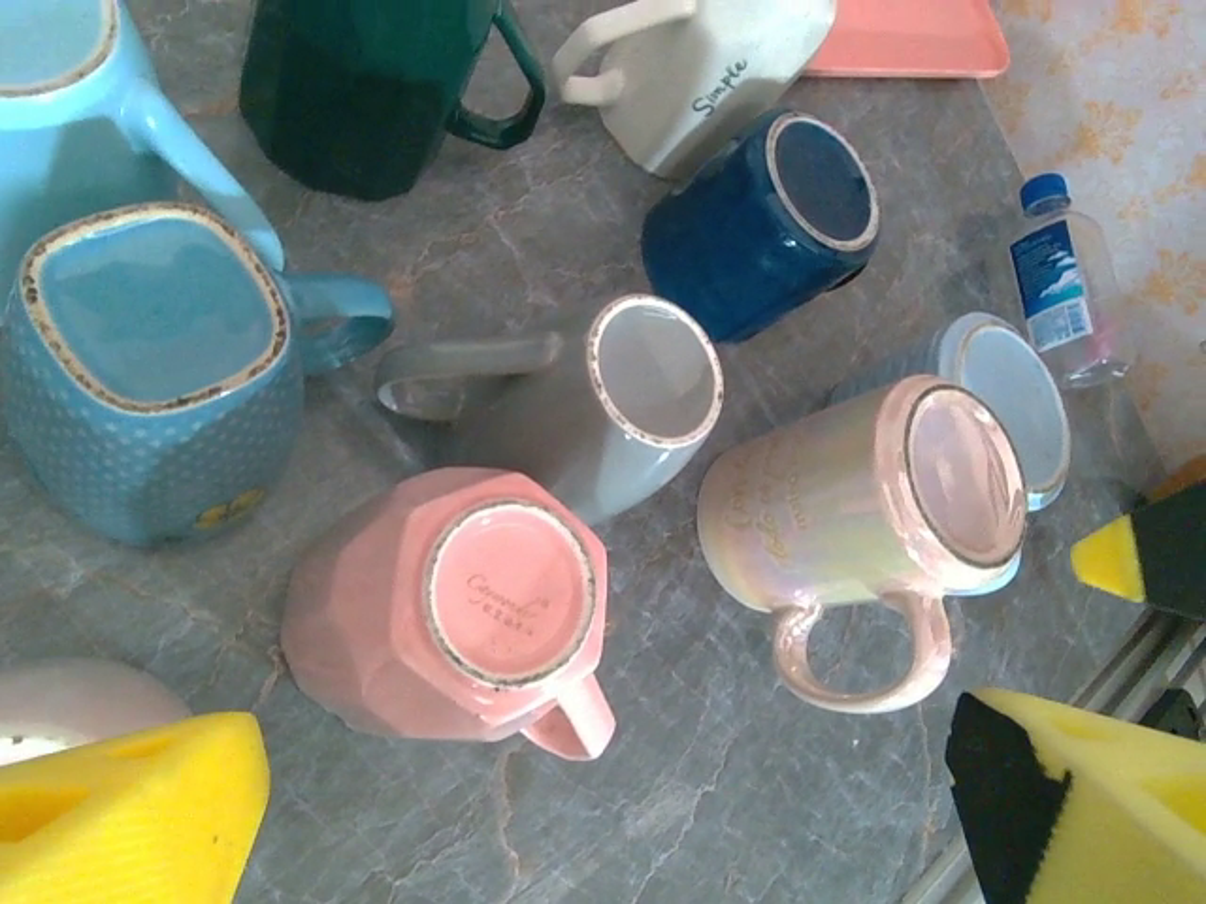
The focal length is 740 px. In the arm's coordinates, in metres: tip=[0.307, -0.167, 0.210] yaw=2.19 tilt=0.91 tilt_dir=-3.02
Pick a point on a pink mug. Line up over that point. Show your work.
Pink mug: at (445, 613)
Where the gripper would land: (373, 711)
Offset right in the picture: about 0.009 m
Offset up in the picture: about 0.023 m
Picture right, in the arm's axes = (cos(yaw), sin(yaw)) = (cos(2.19), sin(2.19)) = (-0.580, 0.814)
Picture up, in the arm's axes = (-sin(yaw), cos(yaw)) = (-0.814, -0.580)
Move = offset right * picture right + offset up * picture up = 0.009 * (-0.580, 0.814) + 0.023 * (-0.814, -0.580) = (-0.024, -0.006) m
Goal = tip + move = (0.307, -0.167) + (-0.024, -0.006) = (0.283, -0.173) m
Distance to move = sqrt((-0.024)^2 + (-0.006)^2) = 0.025 m
Lined up before the move (within 0.02 m)? 0.025 >= 0.02, so no
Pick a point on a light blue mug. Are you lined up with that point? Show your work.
Light blue mug: at (157, 353)
Where the gripper would land: (373, 711)
Offset right in the picture: about -0.060 m
Offset up in the picture: about 0.078 m
Picture right, in the arm's axes = (cos(yaw), sin(yaw)) = (cos(2.19), sin(2.19)) = (-0.580, 0.814)
Picture up, in the arm's axes = (-sin(yaw), cos(yaw)) = (-0.814, -0.580)
Move = offset right * picture right + offset up * picture up = -0.060 * (-0.580, 0.814) + 0.078 * (-0.814, -0.580) = (-0.029, -0.094) m
Goal = tip + move = (0.307, -0.167) + (-0.029, -0.094) = (0.278, -0.261) m
Distance to move = sqrt((-0.029)^2 + (-0.094)^2) = 0.098 m
Lined up (within 0.02 m)? 0.098 >= 0.02, so no
